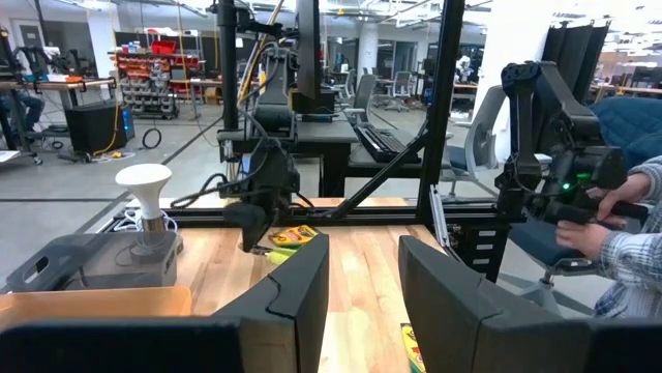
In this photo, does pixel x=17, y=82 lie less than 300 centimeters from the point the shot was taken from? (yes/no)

No

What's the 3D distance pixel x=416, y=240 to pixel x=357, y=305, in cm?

Roughly 48.2 centimeters.

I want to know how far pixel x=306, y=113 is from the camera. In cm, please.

128.0 centimeters.

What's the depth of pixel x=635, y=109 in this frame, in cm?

That's 141.4 centimeters.

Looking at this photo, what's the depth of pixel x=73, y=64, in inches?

About 174.5 inches from the camera.

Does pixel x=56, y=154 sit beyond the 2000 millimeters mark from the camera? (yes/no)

Yes

